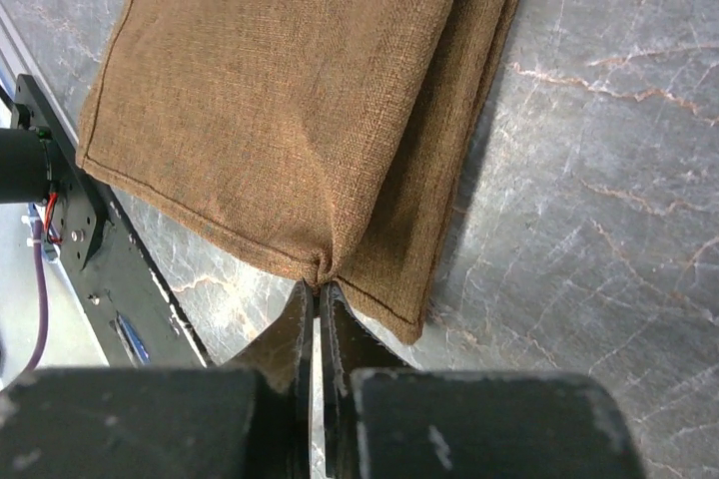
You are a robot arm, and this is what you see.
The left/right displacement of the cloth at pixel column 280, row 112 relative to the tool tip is 17 millimetres left.
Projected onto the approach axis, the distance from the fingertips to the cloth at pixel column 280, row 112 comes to 79 millimetres.
